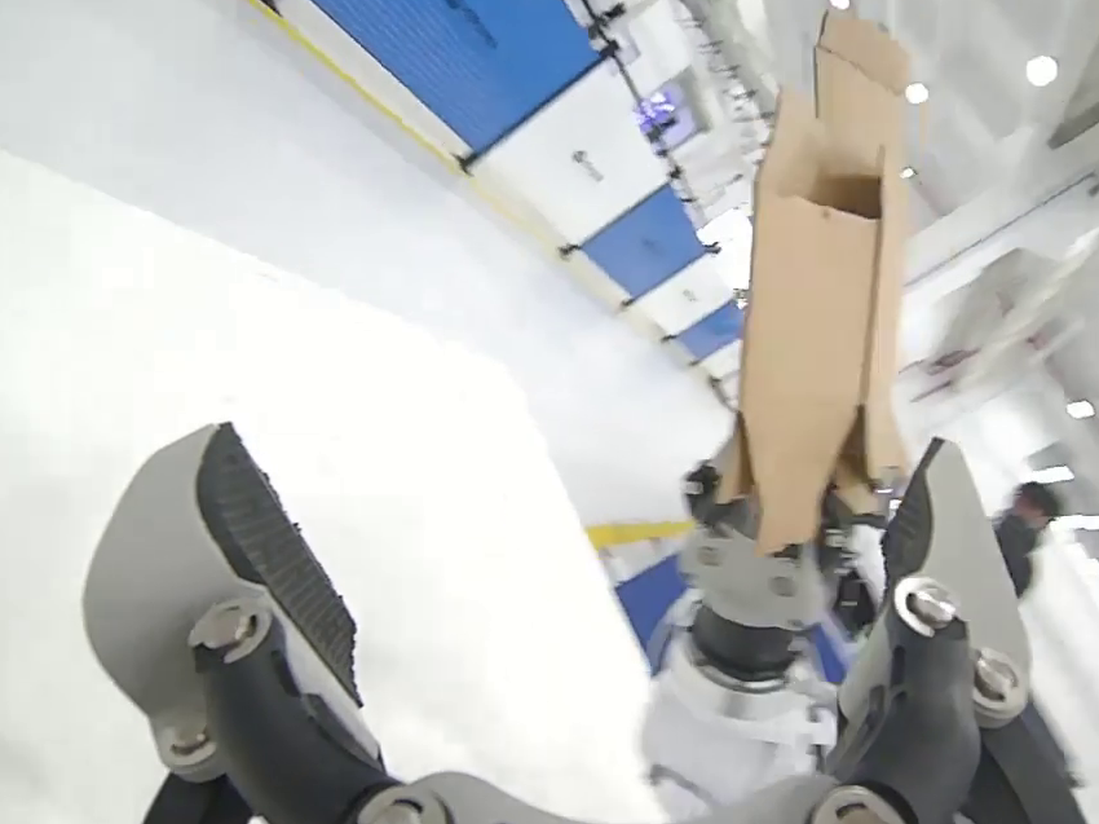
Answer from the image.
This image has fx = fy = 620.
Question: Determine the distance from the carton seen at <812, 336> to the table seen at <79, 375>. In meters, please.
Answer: About 0.356 m.

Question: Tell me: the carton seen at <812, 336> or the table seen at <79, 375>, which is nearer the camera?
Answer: That's the carton.

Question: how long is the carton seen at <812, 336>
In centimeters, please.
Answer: 22.8 cm end to end.

